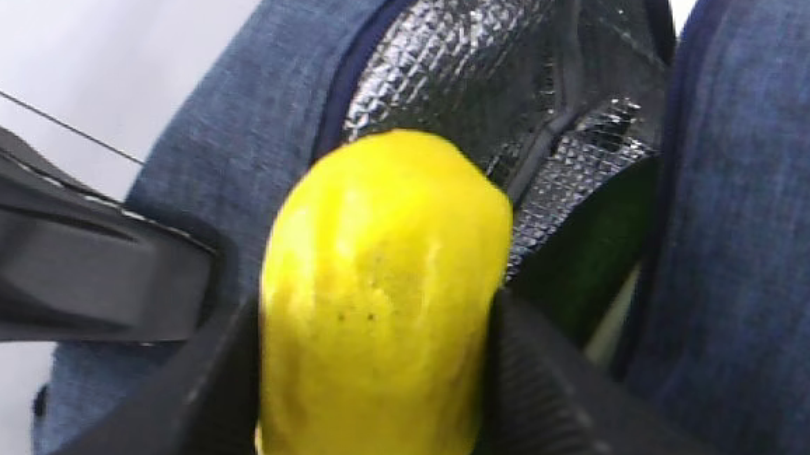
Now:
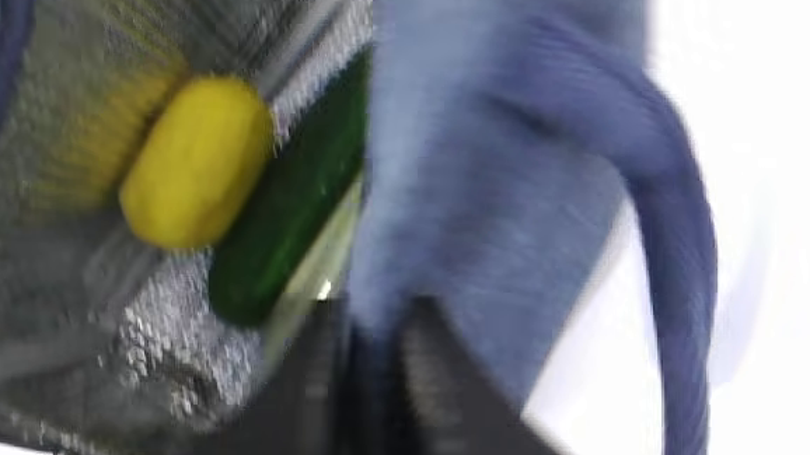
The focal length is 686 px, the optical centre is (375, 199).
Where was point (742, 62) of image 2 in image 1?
out of view
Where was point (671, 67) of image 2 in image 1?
out of view
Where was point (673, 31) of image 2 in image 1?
out of view
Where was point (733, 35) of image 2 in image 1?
out of view
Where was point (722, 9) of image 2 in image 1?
out of view
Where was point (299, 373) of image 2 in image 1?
on the gripper
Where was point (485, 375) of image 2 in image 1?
on the gripper
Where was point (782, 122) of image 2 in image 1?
out of view
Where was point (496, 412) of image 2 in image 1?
on the gripper
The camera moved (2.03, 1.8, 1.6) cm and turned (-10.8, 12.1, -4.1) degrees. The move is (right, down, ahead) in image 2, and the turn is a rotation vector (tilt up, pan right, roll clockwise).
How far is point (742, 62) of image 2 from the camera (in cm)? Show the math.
Match in image 1: out of view, so can't triangulate
Depth ~ 25.9 cm
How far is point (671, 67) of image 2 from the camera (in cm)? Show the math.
Match in image 1: out of view, so can't triangulate
Depth ~ 27.1 cm
